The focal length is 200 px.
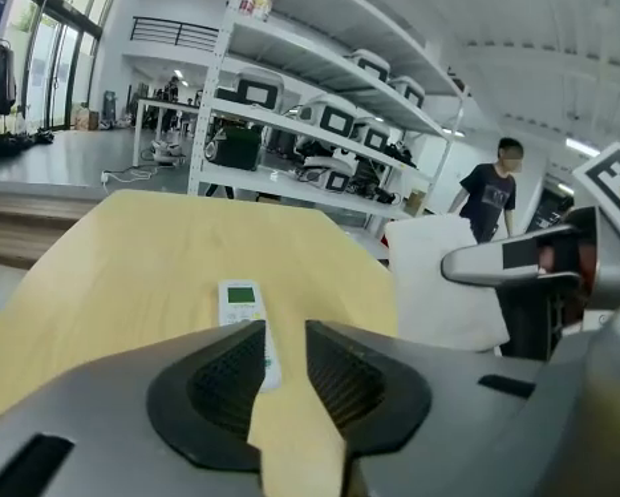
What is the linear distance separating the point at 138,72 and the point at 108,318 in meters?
7.864

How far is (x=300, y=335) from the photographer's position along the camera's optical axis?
218 millimetres

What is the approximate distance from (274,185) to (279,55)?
32.28 inches

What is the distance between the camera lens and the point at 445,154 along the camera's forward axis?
1.546 metres

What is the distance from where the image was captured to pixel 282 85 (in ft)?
3.014

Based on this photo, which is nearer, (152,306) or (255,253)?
(152,306)

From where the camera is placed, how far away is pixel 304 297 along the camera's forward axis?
0.909 feet

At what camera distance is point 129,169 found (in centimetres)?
140.7

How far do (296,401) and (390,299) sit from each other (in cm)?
23.5

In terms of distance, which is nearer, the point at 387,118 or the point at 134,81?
the point at 387,118

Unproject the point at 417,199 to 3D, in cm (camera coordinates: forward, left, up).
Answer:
(457.5, -265.3, 113.4)

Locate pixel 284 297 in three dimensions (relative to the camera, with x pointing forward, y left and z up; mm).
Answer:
(264, 33, -65)

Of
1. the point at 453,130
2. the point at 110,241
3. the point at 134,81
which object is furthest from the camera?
the point at 134,81

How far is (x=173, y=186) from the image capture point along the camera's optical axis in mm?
1459

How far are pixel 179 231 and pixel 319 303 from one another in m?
0.265

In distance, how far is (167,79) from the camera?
3.899 m

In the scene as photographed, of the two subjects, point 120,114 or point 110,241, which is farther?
point 120,114

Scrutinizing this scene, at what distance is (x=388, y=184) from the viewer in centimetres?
210.4

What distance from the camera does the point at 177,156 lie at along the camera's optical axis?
1838mm

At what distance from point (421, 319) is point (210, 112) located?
3.305 ft

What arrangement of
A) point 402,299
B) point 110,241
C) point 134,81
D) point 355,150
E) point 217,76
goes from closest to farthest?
point 402,299 < point 110,241 < point 217,76 < point 355,150 < point 134,81

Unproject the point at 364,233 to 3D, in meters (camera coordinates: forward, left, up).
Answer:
(2.256, -0.620, 0.168)

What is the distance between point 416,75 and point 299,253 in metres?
1.919
